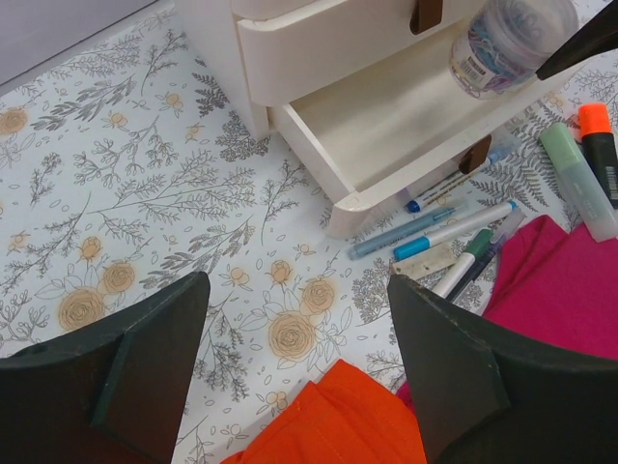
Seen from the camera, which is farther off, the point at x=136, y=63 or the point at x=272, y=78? the point at x=136, y=63
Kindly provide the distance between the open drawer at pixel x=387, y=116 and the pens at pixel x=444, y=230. about 12.9 cm
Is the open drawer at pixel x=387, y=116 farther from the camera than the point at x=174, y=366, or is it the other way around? the open drawer at pixel x=387, y=116
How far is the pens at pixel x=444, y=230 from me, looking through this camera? about 34.1 cm
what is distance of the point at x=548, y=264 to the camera about 32.0 cm
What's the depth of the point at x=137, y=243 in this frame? about 34.1 cm
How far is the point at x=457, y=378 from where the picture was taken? about 8.6 cm
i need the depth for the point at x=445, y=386 about 9.3 cm
